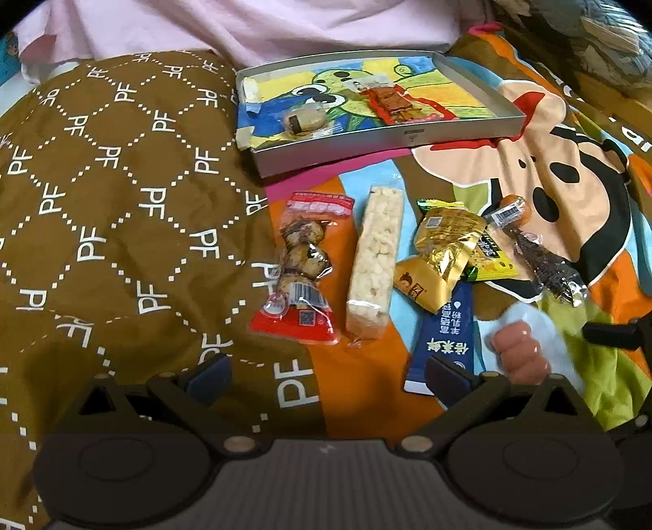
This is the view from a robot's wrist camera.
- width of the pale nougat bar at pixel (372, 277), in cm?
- 2.8cm
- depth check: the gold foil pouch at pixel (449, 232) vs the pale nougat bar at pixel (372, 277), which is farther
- the gold foil pouch
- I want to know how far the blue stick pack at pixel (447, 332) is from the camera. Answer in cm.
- 19.2cm
